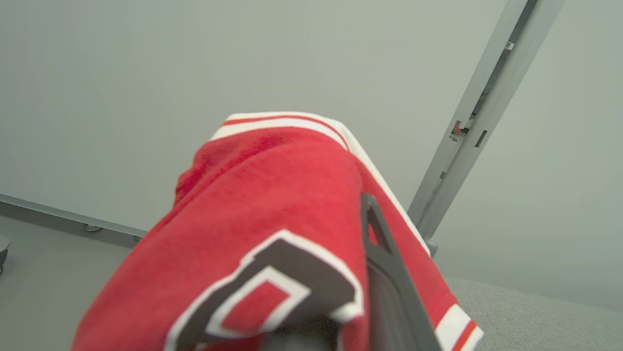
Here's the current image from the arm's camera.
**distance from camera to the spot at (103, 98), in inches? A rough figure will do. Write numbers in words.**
Twenty-four inches.

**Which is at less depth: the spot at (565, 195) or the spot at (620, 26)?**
The spot at (620, 26).

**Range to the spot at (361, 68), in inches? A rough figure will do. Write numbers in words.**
Twenty-two inches.

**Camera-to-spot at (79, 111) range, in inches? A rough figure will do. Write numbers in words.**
Twenty-five inches.

